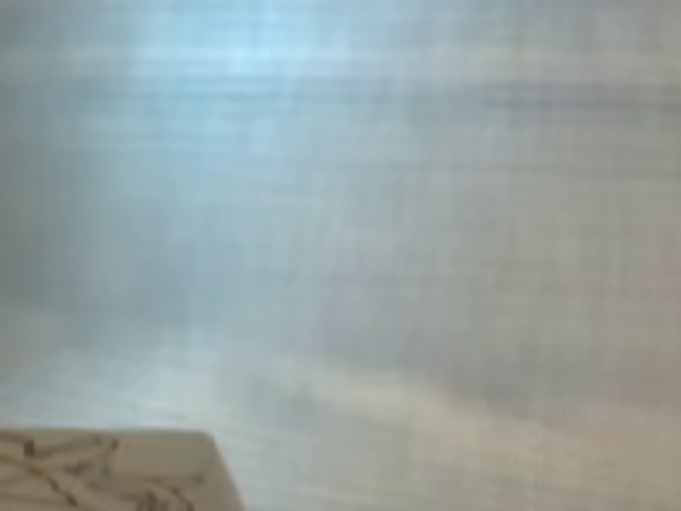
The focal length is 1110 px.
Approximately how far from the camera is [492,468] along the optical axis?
31.6 centimetres

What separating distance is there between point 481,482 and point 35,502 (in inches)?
9.18

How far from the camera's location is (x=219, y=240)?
28.0 centimetres

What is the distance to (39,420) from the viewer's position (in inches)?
10.88

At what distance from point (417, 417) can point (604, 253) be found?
0.063 meters

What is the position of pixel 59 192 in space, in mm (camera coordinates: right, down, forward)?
(-68, -16, 266)

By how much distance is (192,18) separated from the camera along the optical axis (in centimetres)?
26.7

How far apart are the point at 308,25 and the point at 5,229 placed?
0.290 ft

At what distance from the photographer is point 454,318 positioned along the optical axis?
303 mm

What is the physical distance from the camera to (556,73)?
297 mm

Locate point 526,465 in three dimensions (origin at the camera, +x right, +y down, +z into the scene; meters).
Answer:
(0.048, 0.057, 0.318)

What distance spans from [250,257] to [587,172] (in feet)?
0.289

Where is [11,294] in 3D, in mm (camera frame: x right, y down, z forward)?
(-81, 10, 268)

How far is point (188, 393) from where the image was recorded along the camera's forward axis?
287 mm

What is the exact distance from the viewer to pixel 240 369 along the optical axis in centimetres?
28.9

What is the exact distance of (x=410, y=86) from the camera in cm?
28.7
